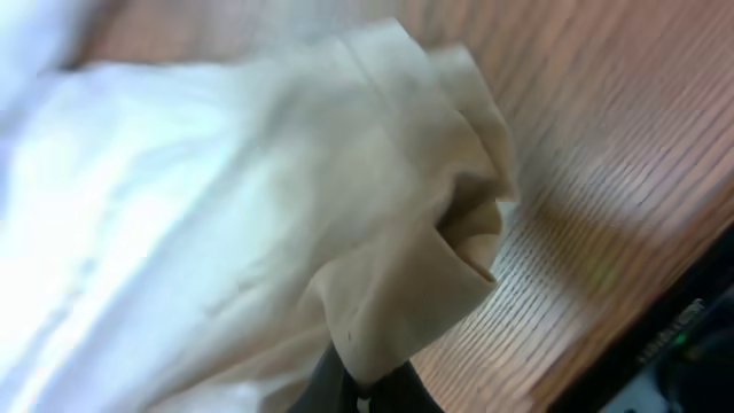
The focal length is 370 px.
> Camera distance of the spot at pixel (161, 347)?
249 millimeters
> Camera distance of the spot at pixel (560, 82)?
185 millimeters
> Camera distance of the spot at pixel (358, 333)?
83 millimeters
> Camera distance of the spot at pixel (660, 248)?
209 millimeters
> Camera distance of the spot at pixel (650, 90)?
184 millimeters
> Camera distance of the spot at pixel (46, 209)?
223 millimeters
